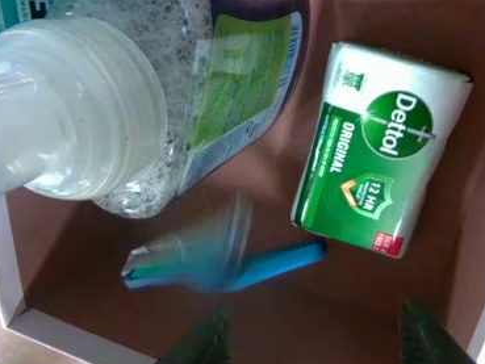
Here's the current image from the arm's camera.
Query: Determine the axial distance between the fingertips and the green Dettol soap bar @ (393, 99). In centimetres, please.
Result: 9.3cm.
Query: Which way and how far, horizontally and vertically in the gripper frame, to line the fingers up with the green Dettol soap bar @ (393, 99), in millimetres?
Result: 35mm to the right, then 27mm up.
